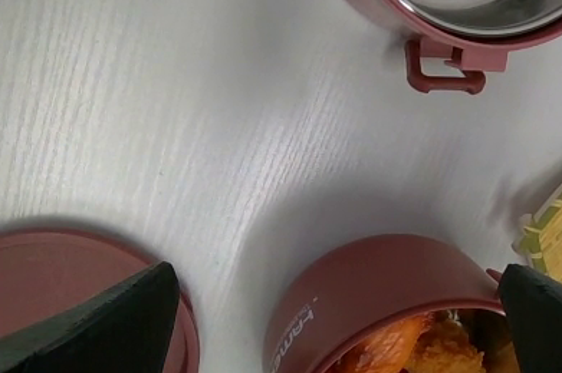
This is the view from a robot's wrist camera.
gap between jaw tips and the red lid? -> roughly 208 mm
